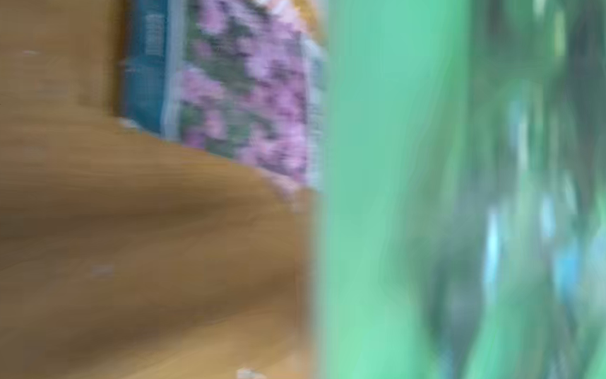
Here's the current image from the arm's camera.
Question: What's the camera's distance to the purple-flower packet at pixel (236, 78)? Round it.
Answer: 0.31 meters

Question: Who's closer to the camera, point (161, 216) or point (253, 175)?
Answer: point (161, 216)

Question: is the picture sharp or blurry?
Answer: blurry, looks like motion blur

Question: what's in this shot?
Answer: A blurry close view of a green, shiny, partly see-through object on the right, with a flower-printed packet behind it on a brown wood-like surface.

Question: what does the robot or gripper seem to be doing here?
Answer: It may be handling or moving past flower-printed packets on a table, but the blur makes the exact task unclear.

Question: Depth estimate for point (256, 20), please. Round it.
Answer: 0.34 meters

